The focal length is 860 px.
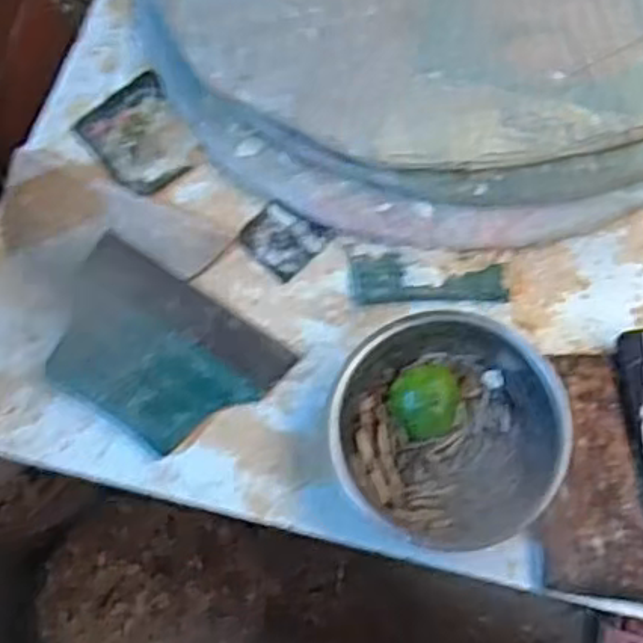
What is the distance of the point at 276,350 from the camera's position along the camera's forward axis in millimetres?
707

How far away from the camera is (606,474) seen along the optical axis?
635mm

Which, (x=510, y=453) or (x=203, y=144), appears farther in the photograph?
(x=203, y=144)

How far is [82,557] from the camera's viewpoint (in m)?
1.110

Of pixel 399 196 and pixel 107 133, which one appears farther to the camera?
pixel 107 133

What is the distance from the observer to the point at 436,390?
64.4 cm

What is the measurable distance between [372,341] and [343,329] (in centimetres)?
6.3

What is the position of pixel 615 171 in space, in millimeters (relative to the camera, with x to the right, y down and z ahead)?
(243, -124, 693)

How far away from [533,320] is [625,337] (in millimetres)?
73

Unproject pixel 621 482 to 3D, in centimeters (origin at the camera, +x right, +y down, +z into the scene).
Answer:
(22.0, 11.7, 63.1)

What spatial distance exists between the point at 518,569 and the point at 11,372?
42.6cm

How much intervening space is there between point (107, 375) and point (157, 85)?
281mm

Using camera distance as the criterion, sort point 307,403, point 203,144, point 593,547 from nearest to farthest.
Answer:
point 593,547 → point 307,403 → point 203,144

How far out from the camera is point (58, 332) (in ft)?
2.389

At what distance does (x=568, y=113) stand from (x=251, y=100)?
10.47 inches

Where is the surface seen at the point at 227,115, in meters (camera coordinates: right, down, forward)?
(-0.084, -0.185, 0.767)

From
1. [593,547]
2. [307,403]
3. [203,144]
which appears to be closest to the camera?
[593,547]

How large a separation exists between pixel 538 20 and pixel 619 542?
0.430 meters

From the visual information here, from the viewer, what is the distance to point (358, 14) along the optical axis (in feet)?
2.401

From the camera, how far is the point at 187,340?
27.76 inches

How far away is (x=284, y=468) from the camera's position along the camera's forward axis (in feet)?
2.202

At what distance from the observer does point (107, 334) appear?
2.327 feet

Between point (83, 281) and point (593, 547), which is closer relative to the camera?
point (593, 547)
